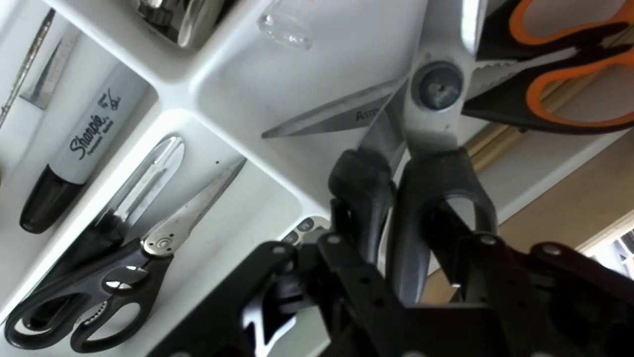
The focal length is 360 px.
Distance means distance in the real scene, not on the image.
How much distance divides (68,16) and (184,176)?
0.11 meters

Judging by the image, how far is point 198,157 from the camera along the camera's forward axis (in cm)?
23.2

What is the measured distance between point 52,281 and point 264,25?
21.1cm

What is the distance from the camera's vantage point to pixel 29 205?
0.731 feet

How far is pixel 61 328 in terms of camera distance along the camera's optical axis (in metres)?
0.25

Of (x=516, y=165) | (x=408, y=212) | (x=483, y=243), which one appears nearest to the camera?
(x=483, y=243)

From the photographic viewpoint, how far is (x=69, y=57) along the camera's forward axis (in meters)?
0.19

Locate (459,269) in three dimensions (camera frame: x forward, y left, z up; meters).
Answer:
(0.131, -0.050, -0.032)

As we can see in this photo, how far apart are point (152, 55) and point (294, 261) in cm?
12.1

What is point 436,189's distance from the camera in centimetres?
15.3

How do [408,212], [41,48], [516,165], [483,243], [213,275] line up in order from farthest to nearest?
[213,275] > [516,165] > [41,48] > [408,212] > [483,243]

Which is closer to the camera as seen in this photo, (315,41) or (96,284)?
(315,41)

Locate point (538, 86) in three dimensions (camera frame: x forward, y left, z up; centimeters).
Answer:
(19.0, -11.4, 4.9)

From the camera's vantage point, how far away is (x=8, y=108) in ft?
0.65

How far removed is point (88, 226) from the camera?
23.5 cm

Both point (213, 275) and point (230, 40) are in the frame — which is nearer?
point (230, 40)

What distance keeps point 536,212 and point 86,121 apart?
0.26 meters

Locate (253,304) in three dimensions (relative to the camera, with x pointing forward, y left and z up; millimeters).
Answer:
(94, 17, -32)

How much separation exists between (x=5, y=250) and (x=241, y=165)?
0.17m

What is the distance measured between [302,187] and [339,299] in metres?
0.11

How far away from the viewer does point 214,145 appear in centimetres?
22.9

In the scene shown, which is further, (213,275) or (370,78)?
(213,275)

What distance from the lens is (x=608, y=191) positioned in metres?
0.19
